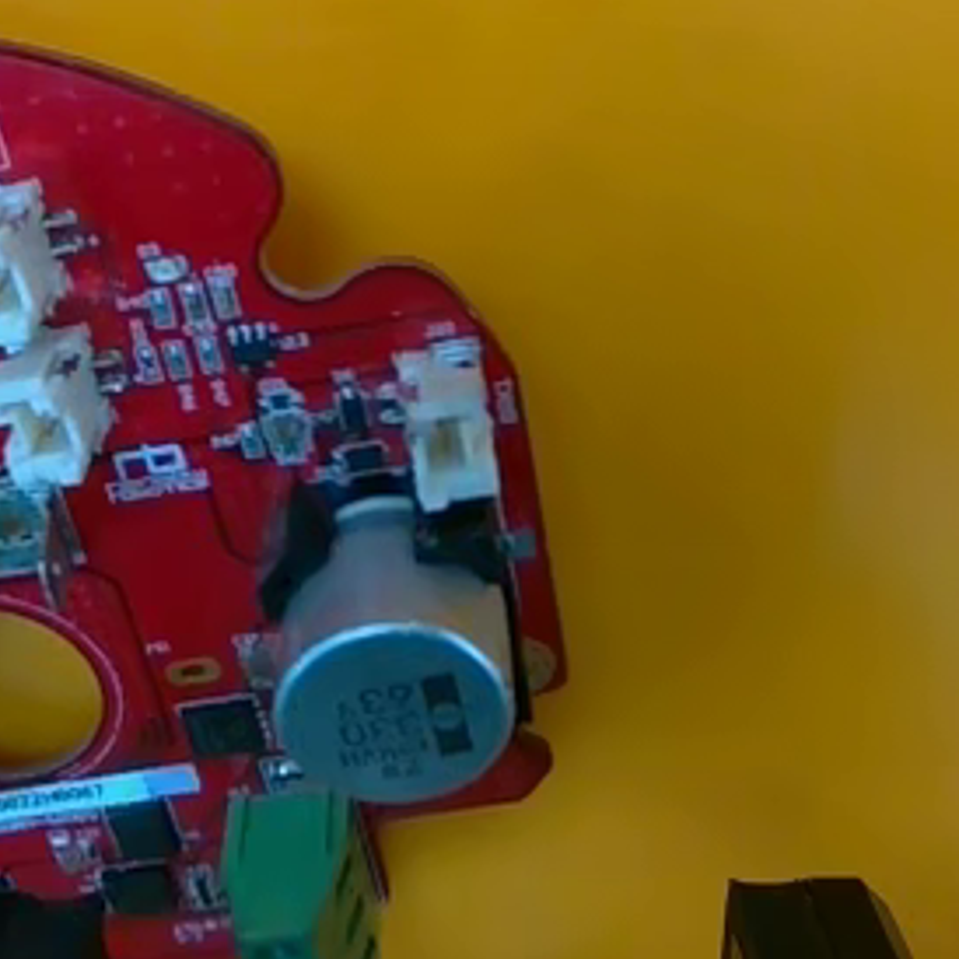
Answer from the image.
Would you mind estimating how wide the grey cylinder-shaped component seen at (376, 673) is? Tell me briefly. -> Approximately 1.5cm.
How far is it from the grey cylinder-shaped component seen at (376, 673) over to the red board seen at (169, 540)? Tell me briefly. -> About 2.2cm.
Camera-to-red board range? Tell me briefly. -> About 10.4cm.
